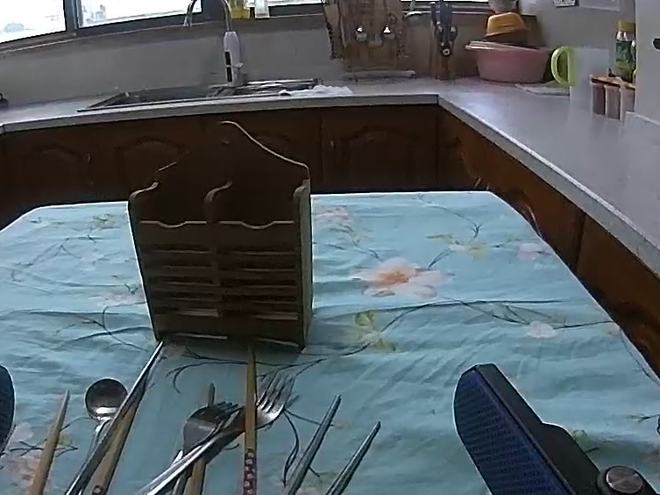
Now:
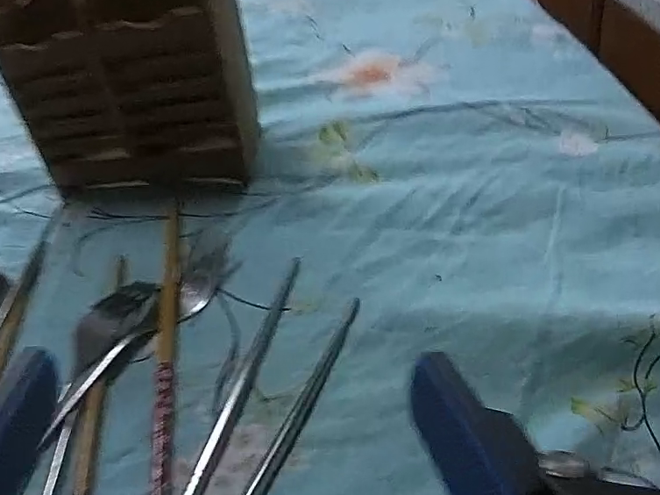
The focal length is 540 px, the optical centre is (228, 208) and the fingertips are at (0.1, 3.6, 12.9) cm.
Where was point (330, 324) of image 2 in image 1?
[360, 435]
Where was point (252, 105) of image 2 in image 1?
[310, 293]
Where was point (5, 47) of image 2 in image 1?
[145, 222]
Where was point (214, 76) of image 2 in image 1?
[292, 269]
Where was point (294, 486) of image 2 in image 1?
out of view
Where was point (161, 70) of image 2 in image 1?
[256, 259]
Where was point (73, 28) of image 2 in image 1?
[201, 218]
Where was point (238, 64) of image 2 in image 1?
[306, 261]
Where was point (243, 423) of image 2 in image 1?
[303, 487]
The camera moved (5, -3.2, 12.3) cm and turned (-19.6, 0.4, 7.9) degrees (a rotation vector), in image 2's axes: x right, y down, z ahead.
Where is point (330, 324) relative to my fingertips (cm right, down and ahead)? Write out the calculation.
Match in image 1: (360, 435)
Lens distortion: too large to triangulate
Estimated depth ≈ 22.5 cm
Right of the camera ≈ 4.4 cm
Down from the camera ≈ 5.0 cm
From the fingertips = (right, down, depth) - fingertips = (4.4, 5.0, 22.5) - (0.1, 3.6, 12.9) = (4.3, 1.4, 9.6) cm
Would closing now pinch that exact spot? no
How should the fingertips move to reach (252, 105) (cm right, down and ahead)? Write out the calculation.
Match in image 1: (310, 293)
Lens distortion: small
With the camera's turn undone = (310, 293) rotated by (19.6, -0.4, -7.9) degrees = (305, 95)
Parallax in x = 305 - 252 = 53 px
Pixels from centre = 305 - 228 = 77 px
Depth = (focal length · move right - pixels from centre · move ahead) / parallax = (540 · 5 - 77 · 12.3) / 53 = (2700 - 947.1) / 53 = 1752.9 / 53 = 33.1 cm
Right of the camera = (x - centre x) · depth / focal length = (252 - 228) · 33.1 / 540 = 1.5 cm
Down from the camera = (y - centre y) · depth / focal length = (105 - 208) · 33.1 / 540 = -6.3 cm
From the fingertips = (right, down, depth) - fingertips = (1.5, -6.3, 33.1) - (0.1, 3.6, 12.9) = (1.4, -9.9, 20.2) cm
Would closing now pinch that exact spot? no
